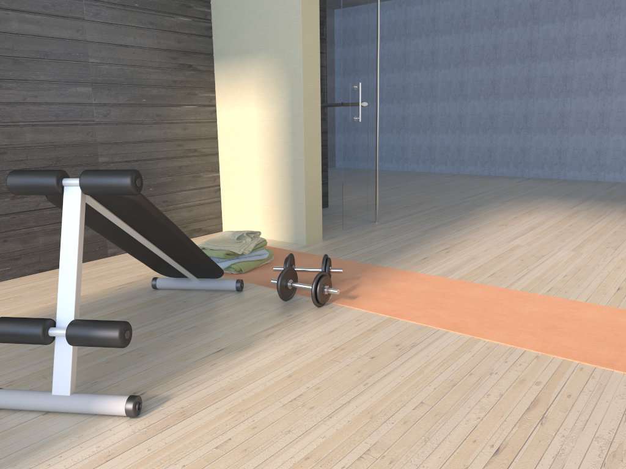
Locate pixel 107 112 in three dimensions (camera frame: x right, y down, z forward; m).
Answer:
(-1.34, -0.80, 3.54)

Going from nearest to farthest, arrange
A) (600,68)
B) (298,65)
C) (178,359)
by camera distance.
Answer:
(178,359), (298,65), (600,68)

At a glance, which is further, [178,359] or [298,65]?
[298,65]

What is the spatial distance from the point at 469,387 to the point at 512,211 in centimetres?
368

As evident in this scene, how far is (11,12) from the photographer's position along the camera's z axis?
9.92 ft

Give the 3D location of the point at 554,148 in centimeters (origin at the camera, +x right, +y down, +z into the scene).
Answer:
(343, -122, 769)

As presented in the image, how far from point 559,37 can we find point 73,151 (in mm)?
6668

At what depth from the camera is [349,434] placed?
61.8 inches

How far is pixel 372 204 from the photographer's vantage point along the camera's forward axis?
4637 millimetres

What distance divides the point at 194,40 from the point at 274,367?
2883 millimetres

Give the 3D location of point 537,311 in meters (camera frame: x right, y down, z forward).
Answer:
(1.05, 0.36, 2.52)

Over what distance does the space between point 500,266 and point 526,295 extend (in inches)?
21.7

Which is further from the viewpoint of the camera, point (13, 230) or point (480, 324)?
point (13, 230)

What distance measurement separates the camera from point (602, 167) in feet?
24.1

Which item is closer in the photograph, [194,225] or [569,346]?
[569,346]

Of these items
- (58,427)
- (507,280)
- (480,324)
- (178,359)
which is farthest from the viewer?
(507,280)

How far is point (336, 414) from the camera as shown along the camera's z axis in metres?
1.68

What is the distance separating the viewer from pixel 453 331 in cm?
231

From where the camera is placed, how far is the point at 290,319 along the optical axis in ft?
8.13

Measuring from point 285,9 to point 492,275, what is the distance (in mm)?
2213

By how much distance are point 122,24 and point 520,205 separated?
4.03 meters

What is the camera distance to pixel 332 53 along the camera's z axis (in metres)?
4.73

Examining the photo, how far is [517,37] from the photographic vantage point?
774 centimetres
